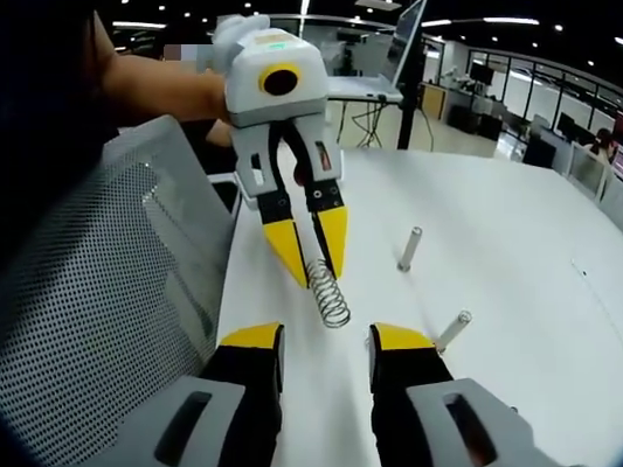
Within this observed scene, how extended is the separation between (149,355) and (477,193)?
1.915 ft

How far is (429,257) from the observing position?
0.958 feet

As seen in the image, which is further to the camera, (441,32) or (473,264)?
(441,32)

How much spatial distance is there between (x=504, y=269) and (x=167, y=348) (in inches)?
16.04

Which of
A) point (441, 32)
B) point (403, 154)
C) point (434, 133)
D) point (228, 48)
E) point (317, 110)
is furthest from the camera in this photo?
point (441, 32)

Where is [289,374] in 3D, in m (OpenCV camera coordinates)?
(-0.019, 0.117, 0.182)

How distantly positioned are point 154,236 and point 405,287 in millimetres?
262

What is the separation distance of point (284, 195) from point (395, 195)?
29.3 centimetres

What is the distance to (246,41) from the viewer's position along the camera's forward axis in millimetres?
125

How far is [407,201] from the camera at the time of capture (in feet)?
1.298

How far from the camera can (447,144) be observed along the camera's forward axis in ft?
9.418

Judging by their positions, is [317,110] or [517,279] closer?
[317,110]

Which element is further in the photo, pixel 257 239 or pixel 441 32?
pixel 441 32

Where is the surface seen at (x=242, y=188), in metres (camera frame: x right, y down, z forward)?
(-0.049, -0.031, 0.168)

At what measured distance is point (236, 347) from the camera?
0.086 metres

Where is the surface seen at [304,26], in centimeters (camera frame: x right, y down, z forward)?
(-18.4, -433.7, 386.4)

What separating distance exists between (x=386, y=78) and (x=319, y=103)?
0.460m

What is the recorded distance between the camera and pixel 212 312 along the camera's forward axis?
9.77 inches

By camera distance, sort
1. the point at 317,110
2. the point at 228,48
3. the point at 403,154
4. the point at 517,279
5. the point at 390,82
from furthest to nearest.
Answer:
the point at 403,154 > the point at 390,82 > the point at 517,279 > the point at 317,110 > the point at 228,48

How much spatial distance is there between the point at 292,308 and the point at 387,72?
55.5 centimetres

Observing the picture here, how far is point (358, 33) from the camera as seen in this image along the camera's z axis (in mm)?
3808

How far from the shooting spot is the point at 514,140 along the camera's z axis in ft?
10.071

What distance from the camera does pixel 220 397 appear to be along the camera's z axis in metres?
0.055
